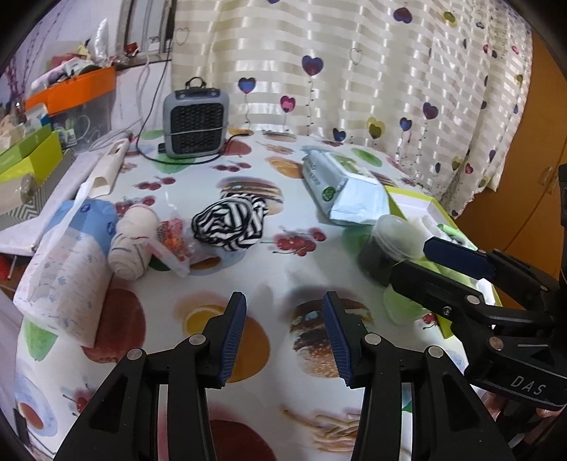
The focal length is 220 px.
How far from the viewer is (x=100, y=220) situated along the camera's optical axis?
0.520 feet

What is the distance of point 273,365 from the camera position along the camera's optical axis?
16.4cm

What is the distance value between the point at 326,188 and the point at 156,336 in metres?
0.28

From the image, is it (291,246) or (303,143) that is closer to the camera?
(291,246)

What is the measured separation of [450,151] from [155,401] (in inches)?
41.47

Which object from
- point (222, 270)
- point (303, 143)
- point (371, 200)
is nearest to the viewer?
point (222, 270)

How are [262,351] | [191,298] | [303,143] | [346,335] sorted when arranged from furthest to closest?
[303,143], [191,298], [262,351], [346,335]

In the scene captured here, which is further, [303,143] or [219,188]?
[303,143]

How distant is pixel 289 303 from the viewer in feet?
0.69

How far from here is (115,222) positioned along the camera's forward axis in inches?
7.15

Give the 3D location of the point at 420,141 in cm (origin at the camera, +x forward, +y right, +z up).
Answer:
(65.3, 52.6, 38.0)

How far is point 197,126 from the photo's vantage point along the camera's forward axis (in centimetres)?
32.2

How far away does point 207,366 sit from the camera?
0.221 feet

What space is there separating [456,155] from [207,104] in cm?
96.5

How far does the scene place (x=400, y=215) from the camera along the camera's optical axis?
0.31 meters

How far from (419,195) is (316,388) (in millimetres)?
416

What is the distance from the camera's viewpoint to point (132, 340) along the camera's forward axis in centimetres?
14.7

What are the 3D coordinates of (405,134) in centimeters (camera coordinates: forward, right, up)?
(56.9, 40.0, 34.7)

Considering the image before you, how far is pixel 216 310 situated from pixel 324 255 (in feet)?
0.46

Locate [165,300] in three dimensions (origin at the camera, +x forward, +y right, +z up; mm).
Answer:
(183, -113, -57)

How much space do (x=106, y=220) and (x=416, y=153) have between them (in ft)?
3.06

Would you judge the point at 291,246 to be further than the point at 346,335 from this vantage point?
Yes

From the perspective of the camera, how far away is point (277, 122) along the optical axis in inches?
21.38
